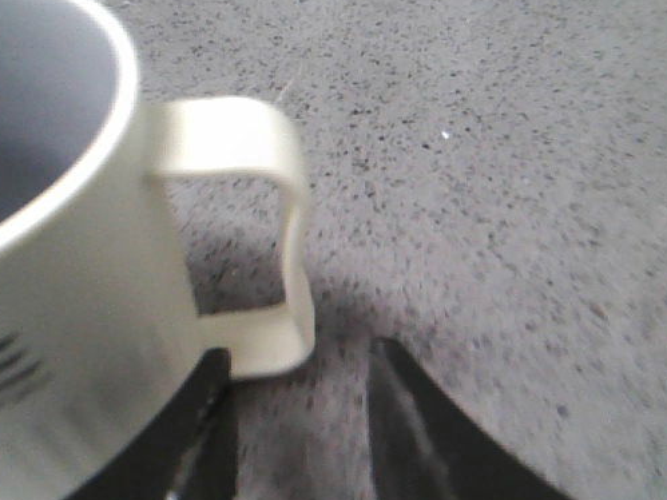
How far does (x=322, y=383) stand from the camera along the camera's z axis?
0.173 m

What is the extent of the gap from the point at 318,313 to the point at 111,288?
0.302ft

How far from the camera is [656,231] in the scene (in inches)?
8.06

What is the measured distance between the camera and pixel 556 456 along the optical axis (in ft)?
0.531

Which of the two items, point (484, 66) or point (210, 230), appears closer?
point (210, 230)

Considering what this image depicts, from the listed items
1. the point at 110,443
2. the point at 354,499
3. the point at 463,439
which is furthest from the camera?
the point at 354,499

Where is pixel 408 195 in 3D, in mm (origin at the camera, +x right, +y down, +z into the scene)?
(24, -18, 214)

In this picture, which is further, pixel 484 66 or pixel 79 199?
pixel 484 66

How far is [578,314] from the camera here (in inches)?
7.33

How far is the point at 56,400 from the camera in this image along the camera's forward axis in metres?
0.104

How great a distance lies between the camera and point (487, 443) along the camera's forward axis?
3.27 inches

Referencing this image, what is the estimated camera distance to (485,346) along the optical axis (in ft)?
0.590

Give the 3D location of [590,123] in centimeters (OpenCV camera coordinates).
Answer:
(9.0, -4.5, 23.6)

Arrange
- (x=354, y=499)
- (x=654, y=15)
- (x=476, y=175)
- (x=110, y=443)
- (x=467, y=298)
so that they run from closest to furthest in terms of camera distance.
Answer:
(x=110, y=443) → (x=354, y=499) → (x=467, y=298) → (x=476, y=175) → (x=654, y=15)

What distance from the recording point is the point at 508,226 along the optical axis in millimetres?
206

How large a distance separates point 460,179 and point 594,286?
0.053m

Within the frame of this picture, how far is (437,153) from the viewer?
227 millimetres

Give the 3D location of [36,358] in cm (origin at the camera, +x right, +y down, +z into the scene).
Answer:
(-4.3, 1.6, 9.5)

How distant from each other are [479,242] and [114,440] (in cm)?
12.1

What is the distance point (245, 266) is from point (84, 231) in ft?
0.356

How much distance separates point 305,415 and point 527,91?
0.494 ft

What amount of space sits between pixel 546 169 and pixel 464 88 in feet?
0.157

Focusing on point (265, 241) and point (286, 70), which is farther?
point (286, 70)
